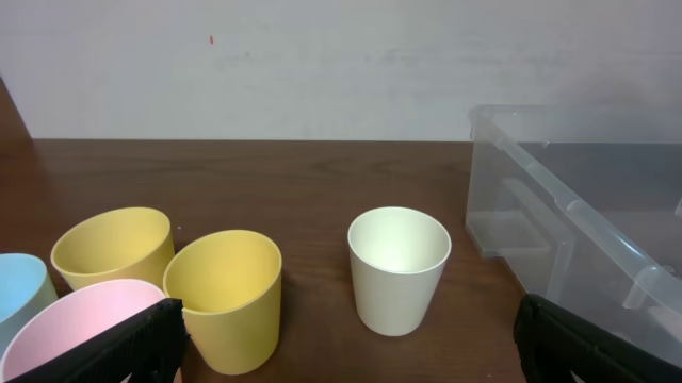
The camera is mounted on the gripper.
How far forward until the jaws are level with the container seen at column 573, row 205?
114 millimetres
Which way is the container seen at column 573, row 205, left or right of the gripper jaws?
right
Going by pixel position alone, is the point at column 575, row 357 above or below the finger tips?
below
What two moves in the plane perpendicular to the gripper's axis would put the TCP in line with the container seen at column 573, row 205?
right 141 millimetres, down 27 millimetres
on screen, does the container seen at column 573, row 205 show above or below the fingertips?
above
